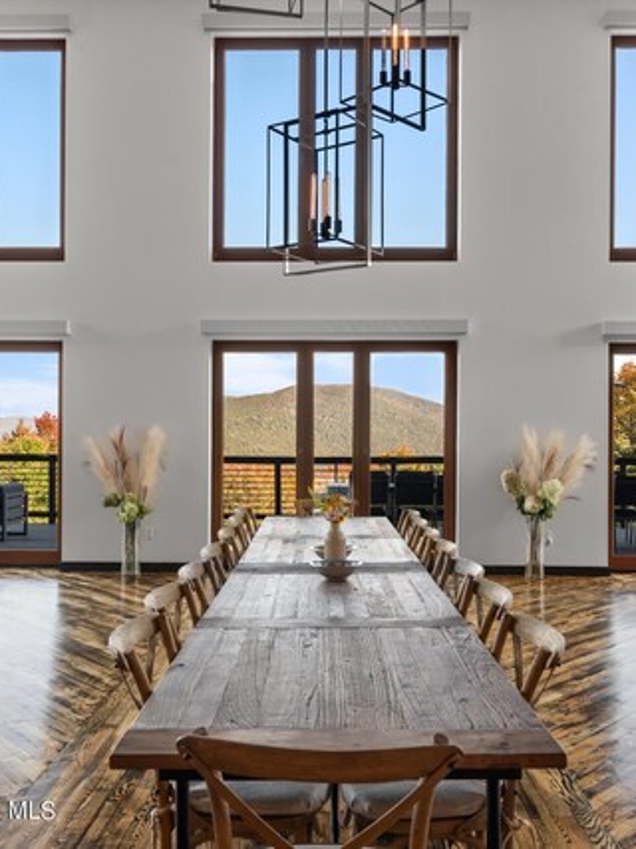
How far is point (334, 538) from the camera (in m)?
3.674
